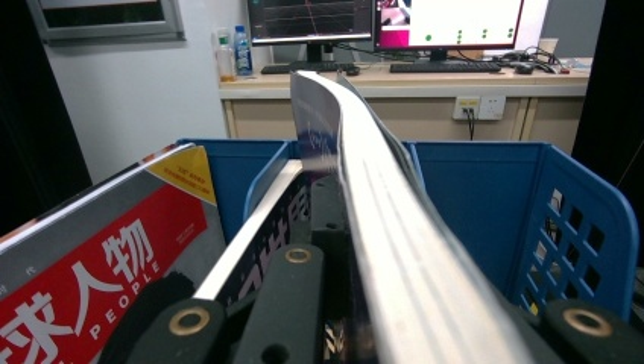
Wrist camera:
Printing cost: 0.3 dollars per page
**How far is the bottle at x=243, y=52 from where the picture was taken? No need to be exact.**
I'd estimate 56 inches.

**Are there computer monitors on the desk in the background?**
Yes, there are.

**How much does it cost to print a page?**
0.3 dollars

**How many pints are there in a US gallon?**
There are 8 pints in a US gallon.

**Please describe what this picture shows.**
A dark gripper holds a magazine or thin book upright over a blue divided holder with other magazines in it, with a desk and computer monitors behind.

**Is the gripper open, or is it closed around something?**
Closed around a magazine or book

